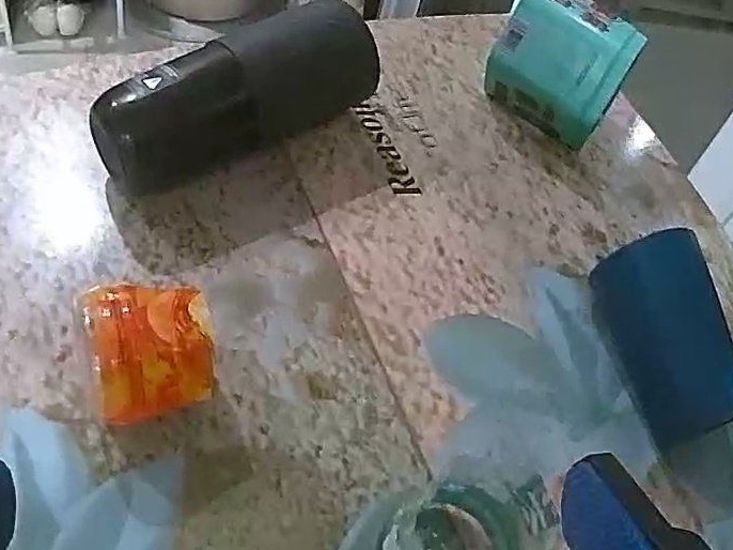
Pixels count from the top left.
Tallying items from right to left across the image, does the orange patterned cup at (153, 351) get tallied before the dark blue cup at (671, 338)?

no

When swapping the dark blue cup at (671, 338) and the orange patterned cup at (153, 351), which object travels toward the right of the frame: the orange patterned cup at (153, 351) or the dark blue cup at (671, 338)?

the orange patterned cup

With 12 o'clock as straight ahead, which is closer to the direction of the teal cup at (564, 60) for a viewer at the camera looking where it looks: 9 o'clock or 3 o'clock?

3 o'clock

